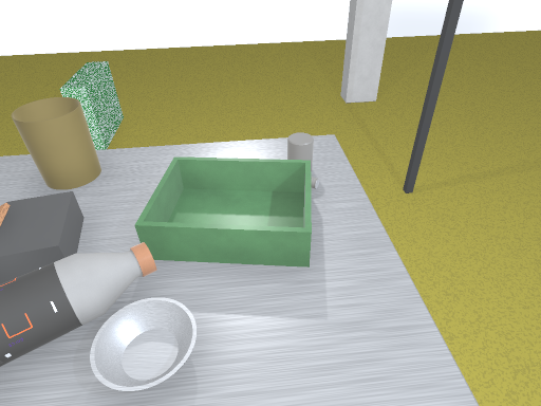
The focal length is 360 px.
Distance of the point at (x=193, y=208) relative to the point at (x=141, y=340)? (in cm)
18.0
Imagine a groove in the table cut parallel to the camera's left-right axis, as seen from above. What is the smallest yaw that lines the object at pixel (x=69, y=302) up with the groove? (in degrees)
36
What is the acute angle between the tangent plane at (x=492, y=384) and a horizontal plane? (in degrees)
0
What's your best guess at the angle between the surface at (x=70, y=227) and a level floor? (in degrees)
90
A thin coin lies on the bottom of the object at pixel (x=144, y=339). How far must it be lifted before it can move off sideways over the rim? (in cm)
2.0
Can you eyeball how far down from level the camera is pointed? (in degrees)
37
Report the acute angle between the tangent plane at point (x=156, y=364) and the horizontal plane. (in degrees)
0
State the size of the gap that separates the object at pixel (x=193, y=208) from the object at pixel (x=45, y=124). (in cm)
12.6
